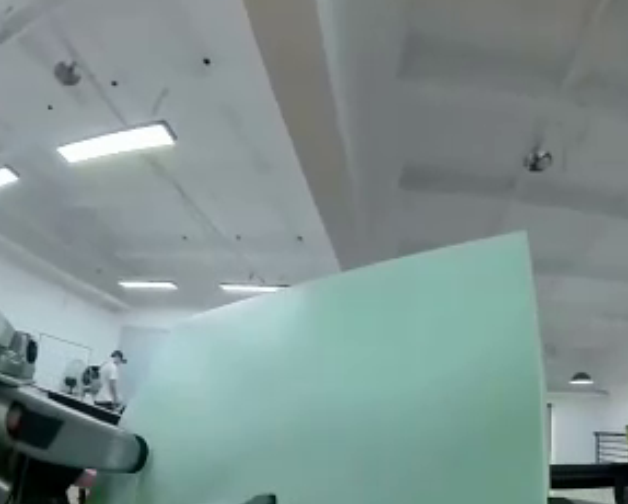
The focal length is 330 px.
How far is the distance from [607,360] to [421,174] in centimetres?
621.5

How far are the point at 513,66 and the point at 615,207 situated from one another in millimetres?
2230

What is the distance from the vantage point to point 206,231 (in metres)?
5.439

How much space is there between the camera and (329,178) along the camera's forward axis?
1595mm

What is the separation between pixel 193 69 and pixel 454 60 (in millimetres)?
2108

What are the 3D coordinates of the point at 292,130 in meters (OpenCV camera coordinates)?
(-0.096, -0.480, 1.362)

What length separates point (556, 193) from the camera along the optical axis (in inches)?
120.23

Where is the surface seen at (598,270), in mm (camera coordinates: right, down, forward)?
(4197, 49, 3812)

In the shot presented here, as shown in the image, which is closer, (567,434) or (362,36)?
(362,36)

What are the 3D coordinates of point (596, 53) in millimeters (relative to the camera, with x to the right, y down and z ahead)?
(1816, -1567, 1730)

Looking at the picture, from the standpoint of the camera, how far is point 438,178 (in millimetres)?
3472

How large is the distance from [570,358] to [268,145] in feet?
24.075

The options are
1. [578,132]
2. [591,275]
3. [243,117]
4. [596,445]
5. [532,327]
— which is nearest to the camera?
[532,327]

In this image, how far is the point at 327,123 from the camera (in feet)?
4.296

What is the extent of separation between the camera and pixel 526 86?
7.209ft

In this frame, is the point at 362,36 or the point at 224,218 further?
the point at 224,218

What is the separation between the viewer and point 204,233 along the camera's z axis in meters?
5.514

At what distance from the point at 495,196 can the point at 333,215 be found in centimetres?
251.7

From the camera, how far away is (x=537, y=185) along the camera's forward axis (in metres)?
3.066

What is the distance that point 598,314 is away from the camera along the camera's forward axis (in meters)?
4.804

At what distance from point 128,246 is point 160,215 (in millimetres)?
1439

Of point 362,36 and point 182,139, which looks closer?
point 362,36

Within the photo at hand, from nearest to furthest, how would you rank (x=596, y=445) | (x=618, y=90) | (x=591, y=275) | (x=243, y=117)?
(x=618, y=90)
(x=243, y=117)
(x=591, y=275)
(x=596, y=445)
